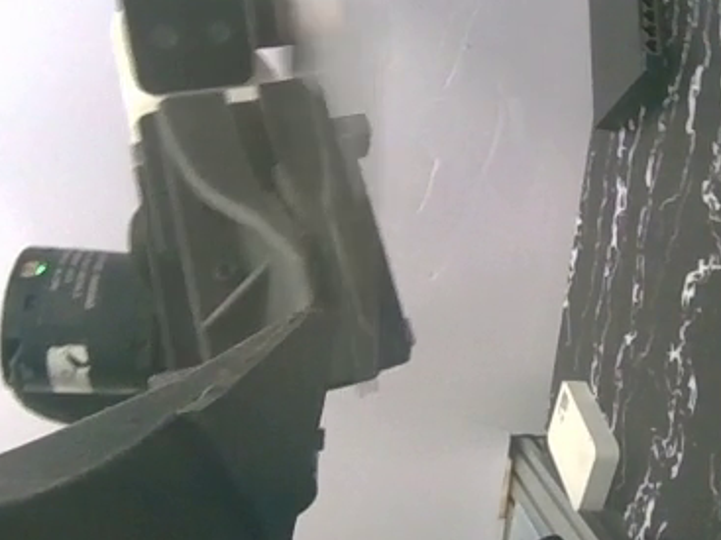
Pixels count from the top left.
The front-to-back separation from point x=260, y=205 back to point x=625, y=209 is 0.48 m.
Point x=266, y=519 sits 0.12 m from the camera.
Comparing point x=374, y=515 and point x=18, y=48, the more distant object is point x=374, y=515.
